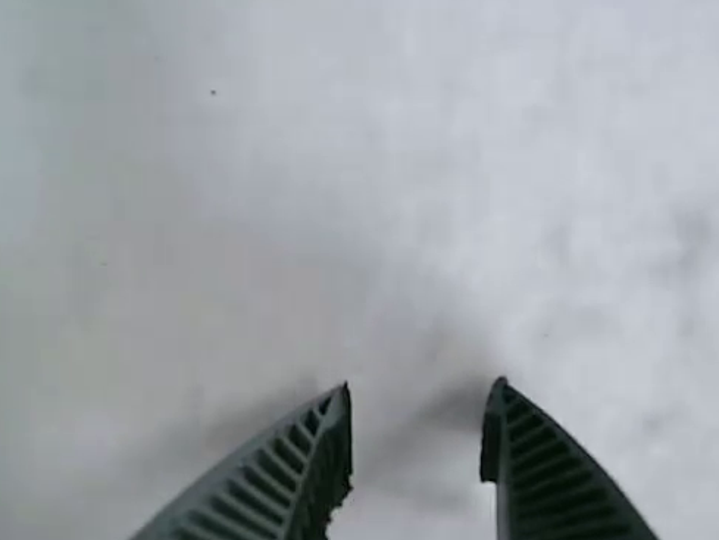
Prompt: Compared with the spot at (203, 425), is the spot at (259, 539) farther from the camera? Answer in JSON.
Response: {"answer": false}

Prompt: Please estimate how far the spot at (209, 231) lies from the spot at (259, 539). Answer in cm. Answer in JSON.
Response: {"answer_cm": 6.5}

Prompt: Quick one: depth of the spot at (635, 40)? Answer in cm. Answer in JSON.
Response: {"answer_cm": 12.3}

